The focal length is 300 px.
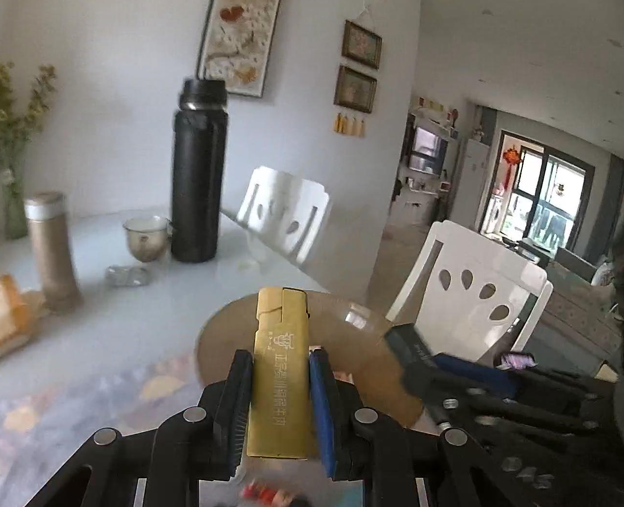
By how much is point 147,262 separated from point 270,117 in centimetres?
76.4

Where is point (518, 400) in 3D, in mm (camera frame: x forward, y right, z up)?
(118, 114, -74)

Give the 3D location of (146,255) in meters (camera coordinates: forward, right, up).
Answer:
(0.549, -0.339, 0.001)

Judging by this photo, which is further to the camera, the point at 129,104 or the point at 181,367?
the point at 129,104

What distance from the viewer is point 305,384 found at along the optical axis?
0.105m

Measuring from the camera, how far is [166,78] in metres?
0.748

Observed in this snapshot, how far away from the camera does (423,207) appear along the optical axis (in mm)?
4288

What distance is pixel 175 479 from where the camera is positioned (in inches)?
1.74

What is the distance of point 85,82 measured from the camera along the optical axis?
1.913ft

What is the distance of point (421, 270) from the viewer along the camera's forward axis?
754mm

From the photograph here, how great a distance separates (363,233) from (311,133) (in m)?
0.695

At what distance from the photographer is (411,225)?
14.054 ft

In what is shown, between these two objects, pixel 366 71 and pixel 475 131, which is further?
pixel 475 131

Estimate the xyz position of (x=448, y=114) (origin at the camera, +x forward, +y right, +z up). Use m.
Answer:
(4.041, 2.208, 2.220)

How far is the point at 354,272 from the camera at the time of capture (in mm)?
1804

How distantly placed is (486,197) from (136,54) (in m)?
5.188

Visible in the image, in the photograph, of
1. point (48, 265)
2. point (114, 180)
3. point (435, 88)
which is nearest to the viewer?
point (48, 265)

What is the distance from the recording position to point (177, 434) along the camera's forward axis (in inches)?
2.32

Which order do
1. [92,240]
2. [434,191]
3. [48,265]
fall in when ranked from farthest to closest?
[434,191] > [92,240] > [48,265]

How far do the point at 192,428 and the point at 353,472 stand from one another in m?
0.044

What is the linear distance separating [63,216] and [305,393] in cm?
44.2

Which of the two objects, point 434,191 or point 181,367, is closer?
point 181,367

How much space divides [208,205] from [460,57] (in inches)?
173.83
